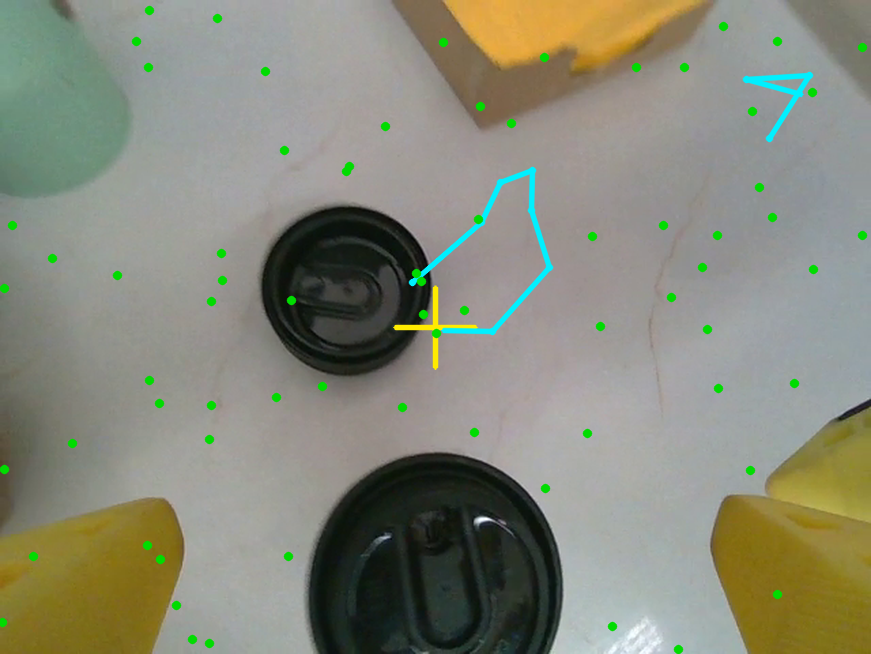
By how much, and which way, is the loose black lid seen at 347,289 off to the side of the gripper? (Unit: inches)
left 2.1 in
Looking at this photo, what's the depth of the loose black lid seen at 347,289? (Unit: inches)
approximately 11.8 in
